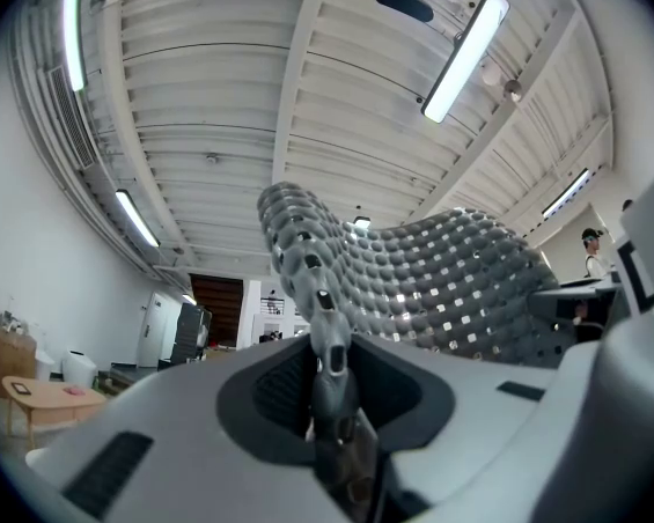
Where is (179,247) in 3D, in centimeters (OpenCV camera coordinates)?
(-234.5, -19.9, 232.5)

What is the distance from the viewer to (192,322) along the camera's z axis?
9.366 ft

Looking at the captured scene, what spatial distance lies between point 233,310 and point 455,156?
5.18m

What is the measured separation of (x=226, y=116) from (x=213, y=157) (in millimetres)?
463

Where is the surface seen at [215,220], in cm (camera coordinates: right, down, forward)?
(-162.9, -58.3, 228.0)

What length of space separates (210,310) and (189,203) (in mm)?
2979

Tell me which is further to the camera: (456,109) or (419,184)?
(419,184)

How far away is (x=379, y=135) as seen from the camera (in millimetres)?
1373

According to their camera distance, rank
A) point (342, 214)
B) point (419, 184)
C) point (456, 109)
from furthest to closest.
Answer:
point (342, 214)
point (419, 184)
point (456, 109)

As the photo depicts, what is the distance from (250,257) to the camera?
326.2 cm

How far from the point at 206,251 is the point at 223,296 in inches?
53.19

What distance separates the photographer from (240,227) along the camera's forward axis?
2.45 meters

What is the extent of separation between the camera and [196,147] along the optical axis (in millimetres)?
1312

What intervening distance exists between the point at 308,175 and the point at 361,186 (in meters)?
0.63

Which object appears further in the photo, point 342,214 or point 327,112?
point 342,214

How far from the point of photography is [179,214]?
2.09 m

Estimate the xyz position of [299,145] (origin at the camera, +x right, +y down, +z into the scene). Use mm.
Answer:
(-272, -1103, 1452)

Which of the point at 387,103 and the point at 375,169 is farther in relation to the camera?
the point at 375,169

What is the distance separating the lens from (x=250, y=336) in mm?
3904

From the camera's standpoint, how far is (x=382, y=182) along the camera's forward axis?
1846 mm

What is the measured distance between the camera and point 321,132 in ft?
4.43

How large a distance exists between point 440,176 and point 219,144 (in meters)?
2.45

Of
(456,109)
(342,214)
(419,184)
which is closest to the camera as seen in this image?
(456,109)
